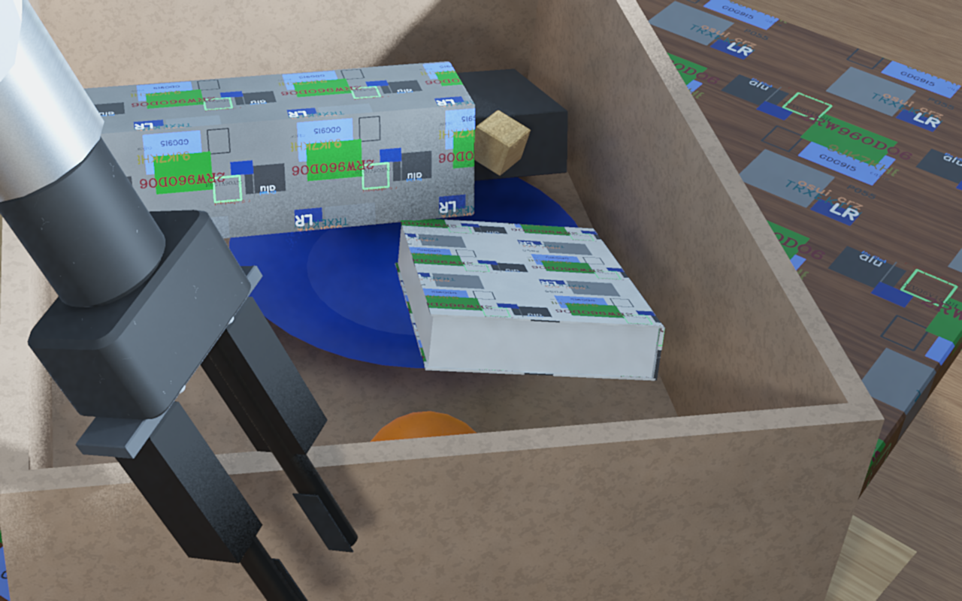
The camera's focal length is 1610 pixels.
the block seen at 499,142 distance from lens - 104.5 cm.
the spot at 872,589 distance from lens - 90.0 cm.
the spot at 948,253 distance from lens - 116.8 cm.
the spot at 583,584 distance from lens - 78.3 cm.
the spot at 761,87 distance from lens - 133.3 cm.
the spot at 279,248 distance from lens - 107.7 cm.
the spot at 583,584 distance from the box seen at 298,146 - 29.6 cm.
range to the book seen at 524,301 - 81.9 cm.
